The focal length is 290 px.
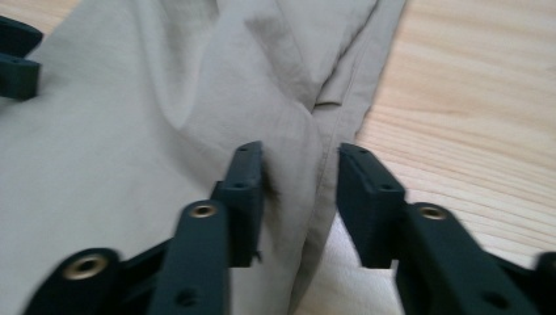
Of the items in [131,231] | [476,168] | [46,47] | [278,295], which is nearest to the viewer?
[278,295]

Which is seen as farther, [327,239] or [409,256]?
[327,239]

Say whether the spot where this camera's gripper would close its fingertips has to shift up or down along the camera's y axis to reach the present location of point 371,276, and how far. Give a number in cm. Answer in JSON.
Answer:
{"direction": "down", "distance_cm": 4.6}

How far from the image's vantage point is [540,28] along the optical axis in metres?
0.206

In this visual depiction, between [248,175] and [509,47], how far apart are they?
0.221 meters

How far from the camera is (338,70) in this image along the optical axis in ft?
0.633

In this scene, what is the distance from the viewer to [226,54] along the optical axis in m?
0.169

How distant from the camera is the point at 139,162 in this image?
0.160 meters

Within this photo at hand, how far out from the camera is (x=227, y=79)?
16.3cm

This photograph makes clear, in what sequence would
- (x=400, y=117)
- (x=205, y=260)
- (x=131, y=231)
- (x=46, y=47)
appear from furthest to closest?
(x=46, y=47), (x=400, y=117), (x=131, y=231), (x=205, y=260)

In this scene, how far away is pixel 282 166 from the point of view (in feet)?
0.400

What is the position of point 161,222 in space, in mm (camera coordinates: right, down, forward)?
(-51, 29, 126)

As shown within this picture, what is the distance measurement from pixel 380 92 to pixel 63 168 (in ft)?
0.634

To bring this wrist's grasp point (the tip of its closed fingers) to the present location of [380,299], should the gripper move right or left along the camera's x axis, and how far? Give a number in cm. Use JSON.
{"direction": "right", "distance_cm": 3.5}

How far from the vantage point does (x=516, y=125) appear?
162 mm

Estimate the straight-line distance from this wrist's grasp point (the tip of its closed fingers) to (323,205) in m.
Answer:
0.031

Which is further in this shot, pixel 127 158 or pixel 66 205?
pixel 127 158

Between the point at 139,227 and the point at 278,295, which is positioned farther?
the point at 139,227

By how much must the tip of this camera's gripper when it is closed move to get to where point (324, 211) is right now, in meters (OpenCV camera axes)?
(0.013, 0.019, 0.020)

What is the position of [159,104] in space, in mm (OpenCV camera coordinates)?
(-73, -33, 176)

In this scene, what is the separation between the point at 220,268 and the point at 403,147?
0.135 meters

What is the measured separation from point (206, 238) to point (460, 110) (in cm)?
17.2

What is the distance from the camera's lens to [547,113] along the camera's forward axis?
165mm

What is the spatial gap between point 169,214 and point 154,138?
2.30 inches

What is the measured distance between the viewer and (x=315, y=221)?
13.0cm

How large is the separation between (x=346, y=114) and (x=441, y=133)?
54 millimetres

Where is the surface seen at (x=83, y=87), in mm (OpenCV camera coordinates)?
(-128, -46, 187)
